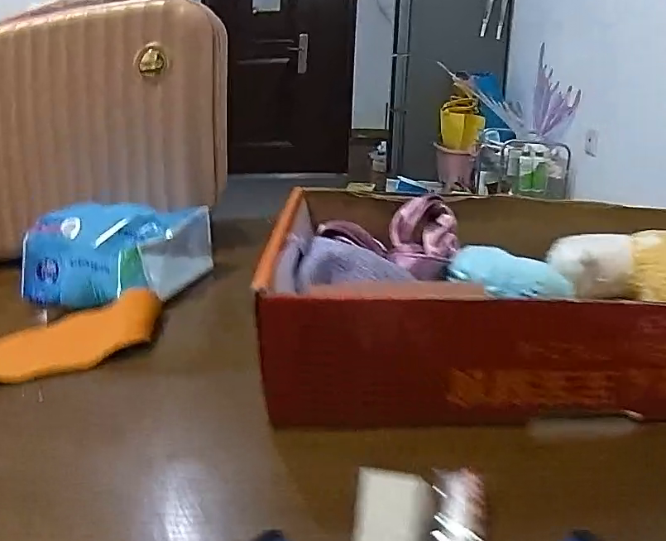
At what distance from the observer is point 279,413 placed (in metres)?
0.294

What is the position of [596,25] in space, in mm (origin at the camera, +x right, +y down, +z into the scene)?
(826, -857, 1821)

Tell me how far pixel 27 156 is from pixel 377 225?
13.10 inches

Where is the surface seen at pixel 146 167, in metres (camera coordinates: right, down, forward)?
(-0.167, -0.096, 0.532)

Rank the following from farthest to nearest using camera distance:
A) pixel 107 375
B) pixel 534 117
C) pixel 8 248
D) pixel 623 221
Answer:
1. pixel 534 117
2. pixel 8 248
3. pixel 623 221
4. pixel 107 375

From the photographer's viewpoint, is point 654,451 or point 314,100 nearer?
point 654,451

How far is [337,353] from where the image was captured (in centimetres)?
28.0

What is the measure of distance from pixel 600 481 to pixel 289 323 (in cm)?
15.9

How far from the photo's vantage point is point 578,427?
0.953ft

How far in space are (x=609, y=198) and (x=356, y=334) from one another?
1686 millimetres

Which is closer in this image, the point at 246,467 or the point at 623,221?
the point at 246,467

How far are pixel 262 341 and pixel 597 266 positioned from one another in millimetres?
268

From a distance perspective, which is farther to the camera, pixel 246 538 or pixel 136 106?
pixel 136 106

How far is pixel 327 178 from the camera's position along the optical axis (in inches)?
185.50

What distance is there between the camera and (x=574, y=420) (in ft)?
0.975

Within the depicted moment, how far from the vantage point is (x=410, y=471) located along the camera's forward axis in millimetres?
264

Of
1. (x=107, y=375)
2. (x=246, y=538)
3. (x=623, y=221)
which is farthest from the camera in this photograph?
(x=623, y=221)

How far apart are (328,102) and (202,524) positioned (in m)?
4.745

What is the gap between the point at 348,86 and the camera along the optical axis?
472.4 cm

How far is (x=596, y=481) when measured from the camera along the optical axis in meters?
0.250

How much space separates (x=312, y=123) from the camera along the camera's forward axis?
4.812 metres

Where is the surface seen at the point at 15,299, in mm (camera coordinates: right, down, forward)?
(-275, 12, 485)

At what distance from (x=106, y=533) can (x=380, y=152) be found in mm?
3842
